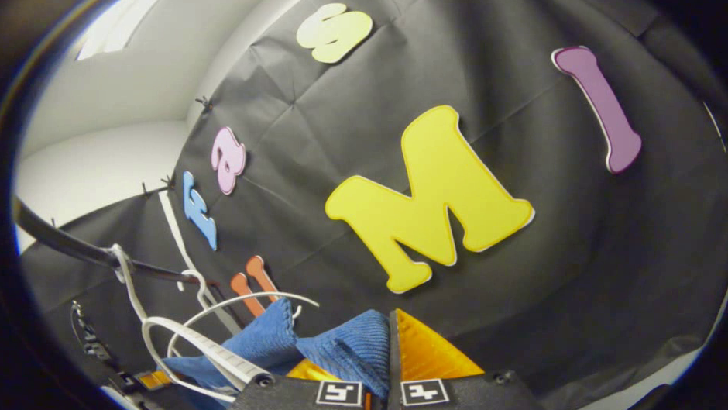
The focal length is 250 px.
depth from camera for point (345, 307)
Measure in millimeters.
576 mm
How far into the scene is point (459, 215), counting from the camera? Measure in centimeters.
42.1 cm
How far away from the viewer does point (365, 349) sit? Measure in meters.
0.095 m
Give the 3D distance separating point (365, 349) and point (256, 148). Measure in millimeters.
699 mm
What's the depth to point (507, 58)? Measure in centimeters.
32.7 cm
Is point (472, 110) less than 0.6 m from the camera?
yep
